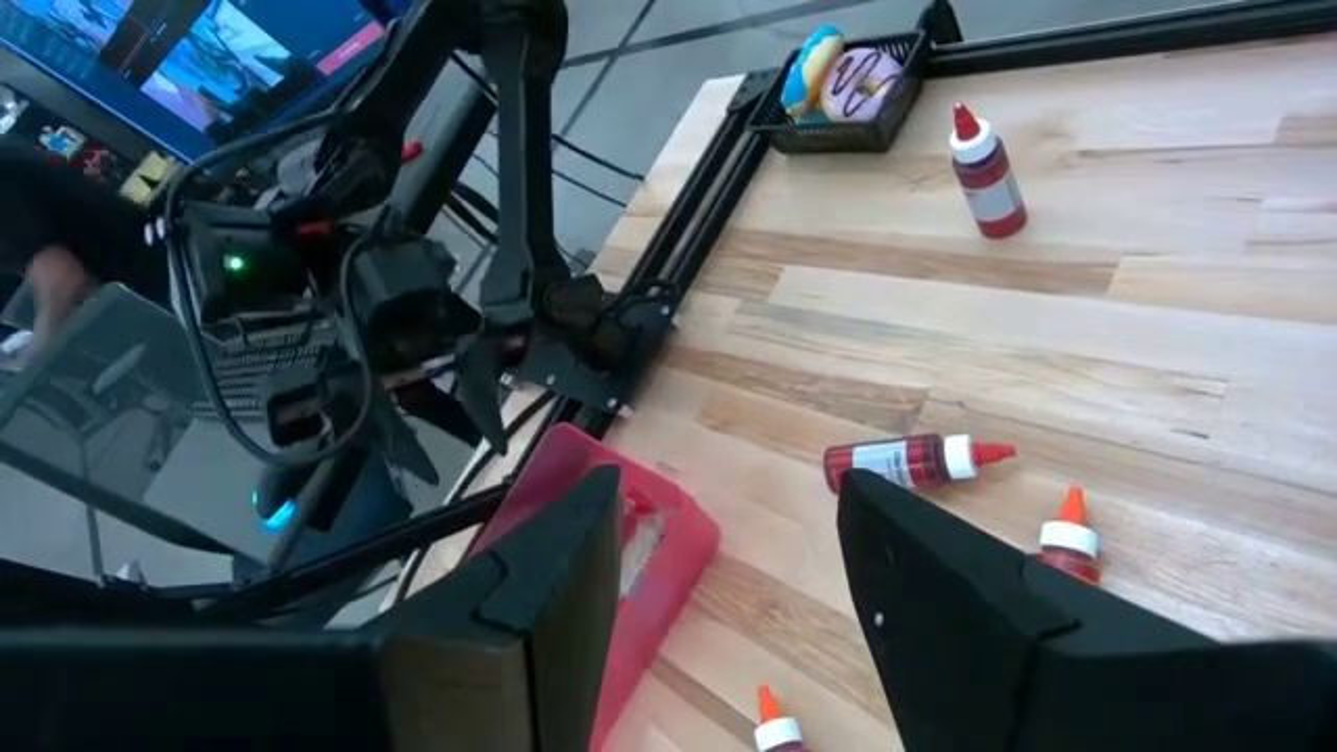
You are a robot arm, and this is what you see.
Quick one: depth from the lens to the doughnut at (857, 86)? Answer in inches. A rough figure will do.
25 inches

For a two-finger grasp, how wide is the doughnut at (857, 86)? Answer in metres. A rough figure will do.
0.05 metres

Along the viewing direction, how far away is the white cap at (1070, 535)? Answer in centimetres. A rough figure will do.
37 centimetres

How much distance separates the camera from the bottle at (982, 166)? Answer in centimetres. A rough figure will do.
47 centimetres

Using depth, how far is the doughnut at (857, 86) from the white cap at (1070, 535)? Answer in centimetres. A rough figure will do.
45 centimetres

